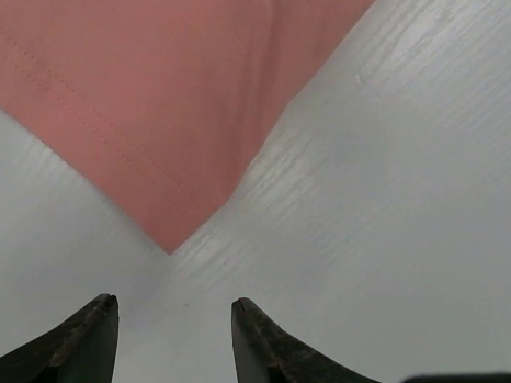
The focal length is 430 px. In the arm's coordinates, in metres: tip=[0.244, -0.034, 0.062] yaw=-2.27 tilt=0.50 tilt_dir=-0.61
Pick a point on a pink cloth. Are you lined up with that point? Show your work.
Pink cloth: pixel (158, 87)
Where the gripper would land: (184, 246)
Error right in the picture ≈ -0.009 m
Error up in the picture ≈ 0.068 m
Picture right, in the arm's axes = (cos(yaw), sin(yaw)) = (cos(-2.27), sin(-2.27)) = (-0.644, -0.765)
Picture up, in the arm's axes = (-sin(yaw), cos(yaw)) = (0.765, -0.644)
Move = error right × picture right + error up × picture up = -0.009 × (-0.644, -0.765) + 0.068 × (0.765, -0.644) = (0.058, -0.037) m
New position = tip + move = (0.244, -0.034) + (0.058, -0.037) = (0.302, -0.071) m
Distance to move = √(0.058² + (-0.037)²) = 0.069 m
Lined up (within 0.02 m)? 0.069 ≥ 0.02, so no
